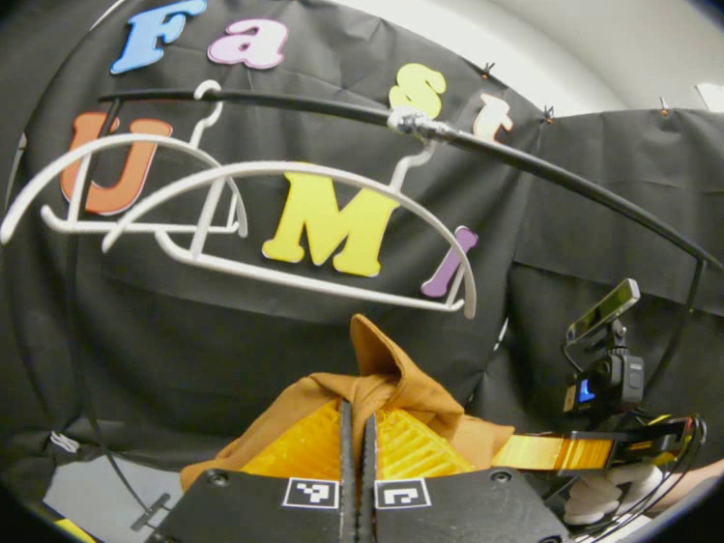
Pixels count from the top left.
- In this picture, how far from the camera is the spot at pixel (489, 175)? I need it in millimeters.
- 910 millimeters.
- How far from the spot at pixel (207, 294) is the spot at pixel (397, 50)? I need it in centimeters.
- 94.3 centimeters.
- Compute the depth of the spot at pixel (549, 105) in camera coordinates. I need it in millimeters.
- 877 millimeters.
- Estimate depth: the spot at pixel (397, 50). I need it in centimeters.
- 70.5 centimeters.
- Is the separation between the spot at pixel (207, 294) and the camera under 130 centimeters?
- Yes.
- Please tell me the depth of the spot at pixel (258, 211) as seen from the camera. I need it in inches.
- 26.9 inches.
